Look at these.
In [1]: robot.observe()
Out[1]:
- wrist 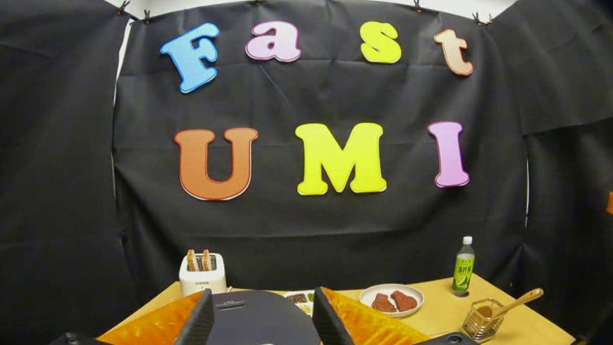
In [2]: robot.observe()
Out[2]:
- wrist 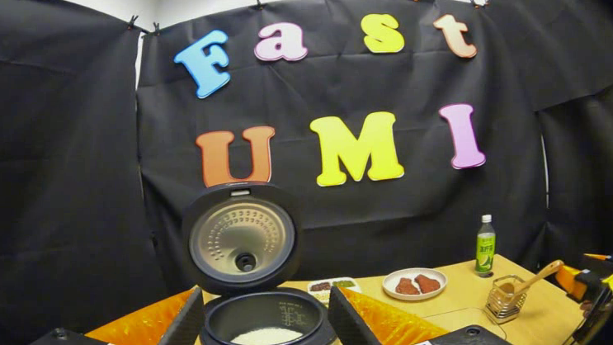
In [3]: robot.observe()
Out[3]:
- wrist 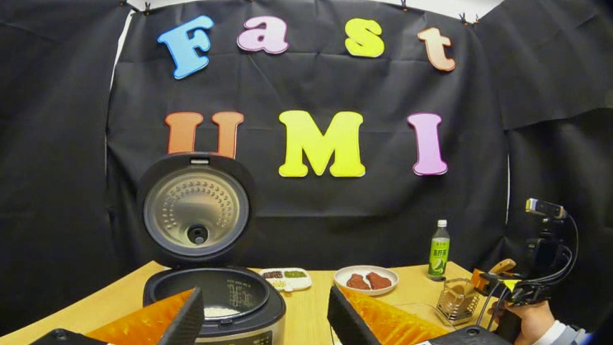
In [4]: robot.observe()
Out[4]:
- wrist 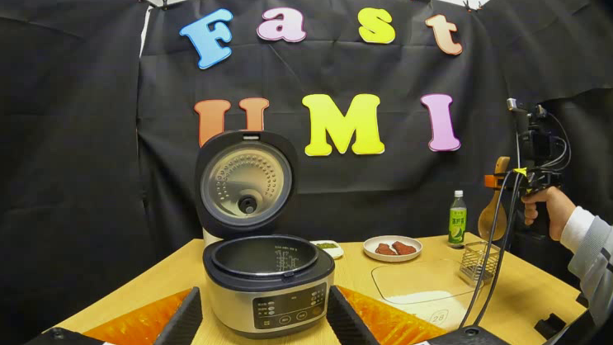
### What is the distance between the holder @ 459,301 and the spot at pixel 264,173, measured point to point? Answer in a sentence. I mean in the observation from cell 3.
The spot at pixel 264,173 lies at a distance from the holder @ 459,301 of about 827 mm.

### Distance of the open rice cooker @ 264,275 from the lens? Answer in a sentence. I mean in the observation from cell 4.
The range from the camera to the open rice cooker @ 264,275 is 362 mm.

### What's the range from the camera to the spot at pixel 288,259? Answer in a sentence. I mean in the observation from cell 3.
By my estimate, the spot at pixel 288,259 is 998 mm from the camera.

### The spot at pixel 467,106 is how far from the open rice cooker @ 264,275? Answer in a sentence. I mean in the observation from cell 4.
The distance from the open rice cooker @ 264,275 to the spot at pixel 467,106 is 1228 mm.

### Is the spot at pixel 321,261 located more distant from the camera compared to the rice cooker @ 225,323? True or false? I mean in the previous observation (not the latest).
True.

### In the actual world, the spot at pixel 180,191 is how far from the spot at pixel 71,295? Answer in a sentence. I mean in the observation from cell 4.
The straight-line distance between the spot at pixel 180,191 and the spot at pixel 71,295 is 700 mm.

